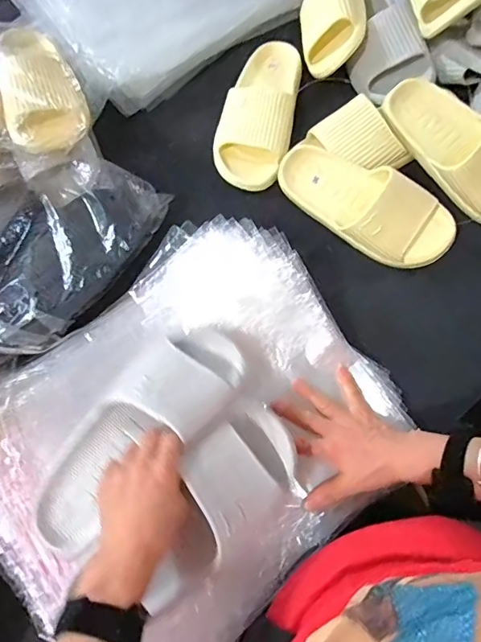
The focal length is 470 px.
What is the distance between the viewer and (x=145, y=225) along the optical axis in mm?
611

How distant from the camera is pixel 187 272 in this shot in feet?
1.849

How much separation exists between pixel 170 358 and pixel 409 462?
258 mm

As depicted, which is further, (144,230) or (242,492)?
(144,230)

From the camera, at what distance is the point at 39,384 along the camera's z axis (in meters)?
0.525

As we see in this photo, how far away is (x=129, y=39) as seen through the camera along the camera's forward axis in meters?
0.725

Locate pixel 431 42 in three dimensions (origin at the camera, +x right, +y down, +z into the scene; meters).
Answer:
(0.280, -0.408, 0.683)

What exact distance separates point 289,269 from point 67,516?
1.142 feet

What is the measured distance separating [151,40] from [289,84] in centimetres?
22.3

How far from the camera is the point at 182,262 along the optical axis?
0.568m

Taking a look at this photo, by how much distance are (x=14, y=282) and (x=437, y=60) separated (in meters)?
0.656

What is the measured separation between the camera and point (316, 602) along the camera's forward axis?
1.209 ft

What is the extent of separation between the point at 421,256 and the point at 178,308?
0.319 m

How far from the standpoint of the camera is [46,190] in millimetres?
641

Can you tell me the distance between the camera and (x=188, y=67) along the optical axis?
0.726 m

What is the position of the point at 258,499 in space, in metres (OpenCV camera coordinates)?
(0.017, 0.165, 0.432)

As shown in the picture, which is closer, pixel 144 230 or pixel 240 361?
pixel 240 361

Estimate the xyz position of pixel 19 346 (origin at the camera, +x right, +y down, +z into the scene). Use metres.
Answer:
(-0.232, 0.027, 0.491)

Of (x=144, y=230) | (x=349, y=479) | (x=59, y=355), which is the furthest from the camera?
(x=144, y=230)

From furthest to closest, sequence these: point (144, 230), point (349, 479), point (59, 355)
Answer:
point (144, 230) > point (59, 355) > point (349, 479)

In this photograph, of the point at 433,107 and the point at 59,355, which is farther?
the point at 433,107

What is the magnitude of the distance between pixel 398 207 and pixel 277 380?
0.269 meters

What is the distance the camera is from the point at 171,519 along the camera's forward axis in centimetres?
38.7
